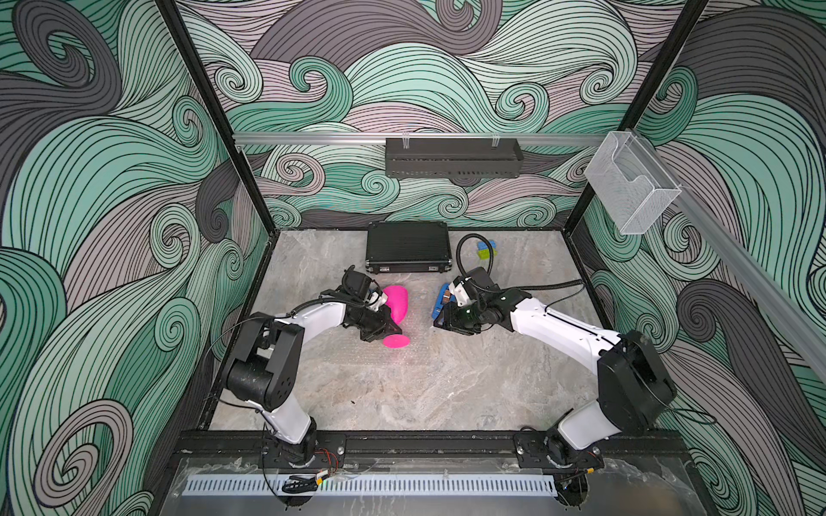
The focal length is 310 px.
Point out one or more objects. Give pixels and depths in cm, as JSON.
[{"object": "white slotted cable duct", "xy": [333, 485], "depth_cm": 71.1}, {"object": "black hard case", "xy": [386, 251], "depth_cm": 110.7}]
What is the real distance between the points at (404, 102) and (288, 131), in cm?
37.4
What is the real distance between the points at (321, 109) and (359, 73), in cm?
15.9
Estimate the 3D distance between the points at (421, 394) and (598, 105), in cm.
96.9
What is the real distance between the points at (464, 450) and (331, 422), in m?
0.336
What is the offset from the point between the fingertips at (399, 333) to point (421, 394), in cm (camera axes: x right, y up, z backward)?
6.0, -15.2, 4.8
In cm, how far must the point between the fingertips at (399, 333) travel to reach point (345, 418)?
25.4
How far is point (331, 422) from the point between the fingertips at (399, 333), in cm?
28.0
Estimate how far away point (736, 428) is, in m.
0.649
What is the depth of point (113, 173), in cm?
60.8
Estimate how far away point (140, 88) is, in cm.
66.9
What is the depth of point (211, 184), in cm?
91.1
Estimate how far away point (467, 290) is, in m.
0.714
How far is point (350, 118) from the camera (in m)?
0.951
